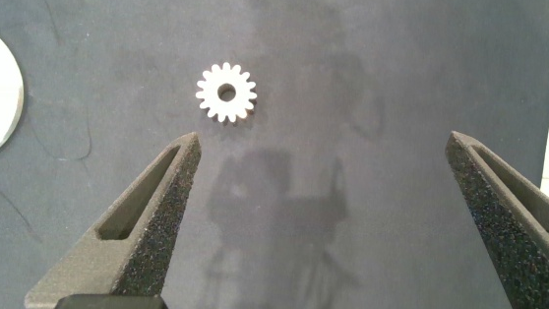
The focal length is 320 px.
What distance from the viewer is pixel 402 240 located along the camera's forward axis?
318 mm

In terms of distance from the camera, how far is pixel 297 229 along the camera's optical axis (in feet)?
1.021

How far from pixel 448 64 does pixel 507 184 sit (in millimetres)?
268

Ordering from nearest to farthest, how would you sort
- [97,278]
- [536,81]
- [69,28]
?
[97,278], [69,28], [536,81]

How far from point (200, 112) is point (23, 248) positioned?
0.197m

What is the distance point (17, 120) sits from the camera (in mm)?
291

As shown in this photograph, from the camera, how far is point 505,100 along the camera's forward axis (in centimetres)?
32.2

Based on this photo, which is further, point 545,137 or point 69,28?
point 545,137

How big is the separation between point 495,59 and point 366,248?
23.9 cm

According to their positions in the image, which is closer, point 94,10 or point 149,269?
point 149,269

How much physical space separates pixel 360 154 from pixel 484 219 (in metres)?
0.219

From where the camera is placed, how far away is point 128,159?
0.981 ft

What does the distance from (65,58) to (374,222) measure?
32.5 centimetres

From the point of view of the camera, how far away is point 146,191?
0.318ft

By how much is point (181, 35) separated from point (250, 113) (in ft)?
0.310

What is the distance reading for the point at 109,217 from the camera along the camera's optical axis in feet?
0.286

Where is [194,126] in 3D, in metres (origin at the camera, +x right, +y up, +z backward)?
(-0.074, 0.026, -0.302)

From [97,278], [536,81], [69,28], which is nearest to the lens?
[97,278]

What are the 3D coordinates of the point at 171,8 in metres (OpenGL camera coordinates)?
(-0.094, 0.134, -0.298)

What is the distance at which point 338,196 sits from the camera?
31.3 cm

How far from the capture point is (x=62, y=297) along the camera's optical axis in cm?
6.6

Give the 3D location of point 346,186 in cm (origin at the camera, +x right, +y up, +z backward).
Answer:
(7.2, -3.2, -31.3)

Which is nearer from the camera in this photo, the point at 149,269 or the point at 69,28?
the point at 149,269
